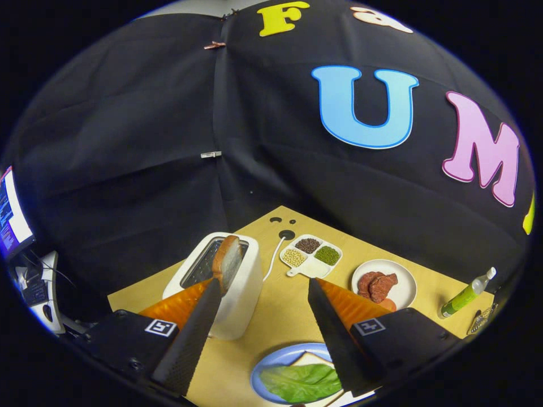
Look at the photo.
farther from viewpoint the small square black-and-white fiducial marker @ (160, 327) vs point (406, 170) = Point (406, 170).
d(the small square black-and-white fiducial marker @ (160, 327), point (426, 225)) = 64.2 cm.
closer one (point (266, 92), point (421, 163)) = Point (421, 163).
point (123, 162)/point (426, 225) farther from lens = Point (123, 162).
distance camera to point (153, 131) = 62.4 cm.
measured distance point (266, 92) to point (421, 163) = 63.1 cm.
spatial distance point (123, 162) to point (406, 170) = 99.6 cm.
